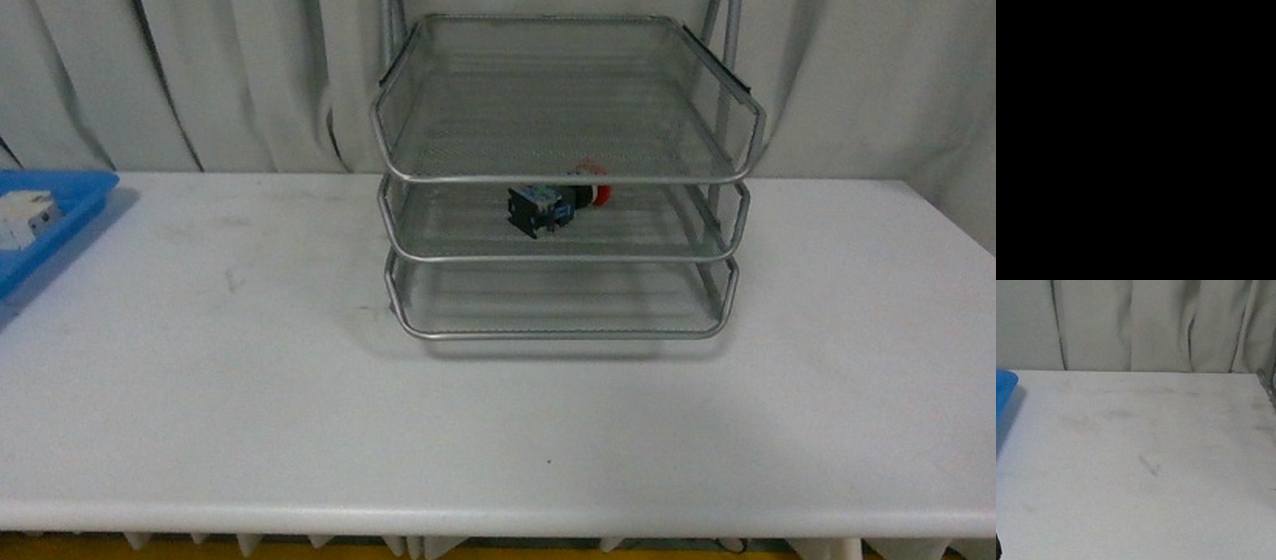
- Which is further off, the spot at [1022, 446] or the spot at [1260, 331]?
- The spot at [1260, 331].
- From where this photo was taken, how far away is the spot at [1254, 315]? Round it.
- 69 cm.
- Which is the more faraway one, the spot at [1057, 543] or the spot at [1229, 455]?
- The spot at [1229, 455].
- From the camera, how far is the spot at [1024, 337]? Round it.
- 72 cm.
